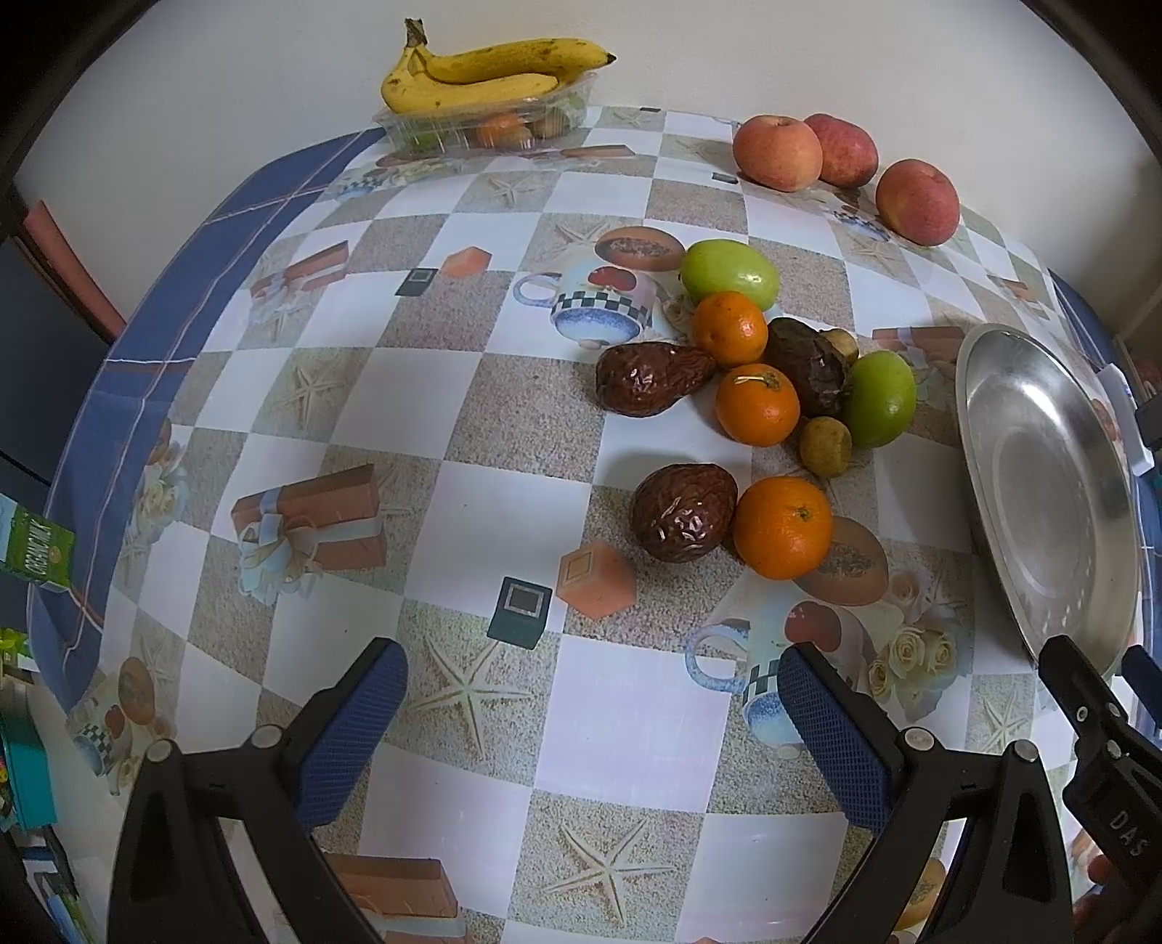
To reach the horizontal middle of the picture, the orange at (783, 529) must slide left.
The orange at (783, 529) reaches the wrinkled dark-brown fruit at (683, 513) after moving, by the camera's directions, 3 cm left, 1 cm up and 1 cm forward.
